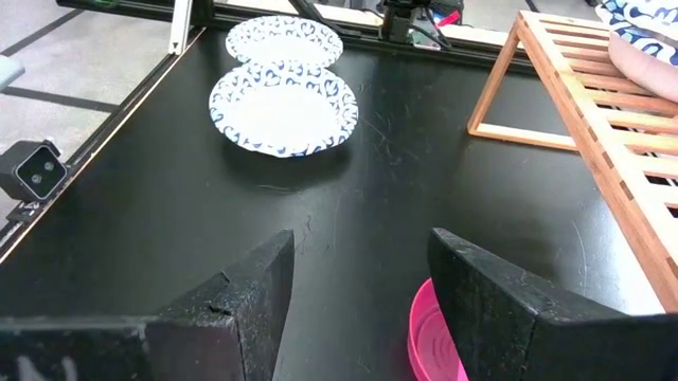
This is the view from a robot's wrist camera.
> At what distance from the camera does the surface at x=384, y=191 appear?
About 16.2 inches
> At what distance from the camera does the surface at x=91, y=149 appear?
About 16.1 inches
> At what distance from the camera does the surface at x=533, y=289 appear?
About 2.7 inches
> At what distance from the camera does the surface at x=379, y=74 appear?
About 23.1 inches
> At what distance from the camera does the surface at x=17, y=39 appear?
About 84.3 inches
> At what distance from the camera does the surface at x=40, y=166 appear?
About 13.4 inches
